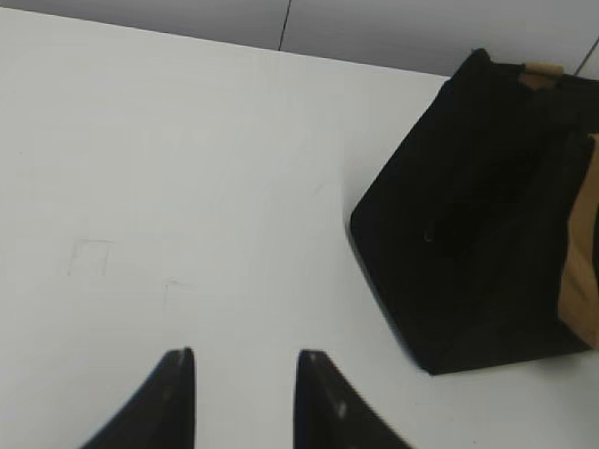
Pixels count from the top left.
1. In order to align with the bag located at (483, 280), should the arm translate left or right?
Right
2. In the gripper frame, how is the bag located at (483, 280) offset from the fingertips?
Right by 15.2 cm, then down by 7.5 cm, then forward by 22.4 cm
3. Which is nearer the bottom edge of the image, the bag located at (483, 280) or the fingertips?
The fingertips
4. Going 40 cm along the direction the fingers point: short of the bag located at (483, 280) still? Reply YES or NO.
NO
